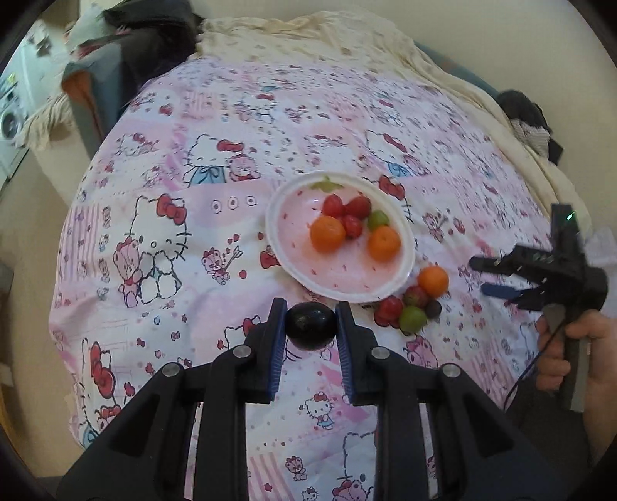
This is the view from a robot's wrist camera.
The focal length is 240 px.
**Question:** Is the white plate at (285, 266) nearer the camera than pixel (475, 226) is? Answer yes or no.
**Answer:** yes

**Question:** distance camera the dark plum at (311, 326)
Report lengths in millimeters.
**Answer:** 105 mm

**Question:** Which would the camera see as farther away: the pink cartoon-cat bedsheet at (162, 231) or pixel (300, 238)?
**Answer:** pixel (300, 238)

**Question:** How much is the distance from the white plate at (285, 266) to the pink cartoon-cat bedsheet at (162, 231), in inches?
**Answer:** 5.8 in

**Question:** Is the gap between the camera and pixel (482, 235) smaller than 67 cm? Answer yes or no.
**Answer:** yes

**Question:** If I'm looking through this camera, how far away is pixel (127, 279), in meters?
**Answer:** 0.205 m

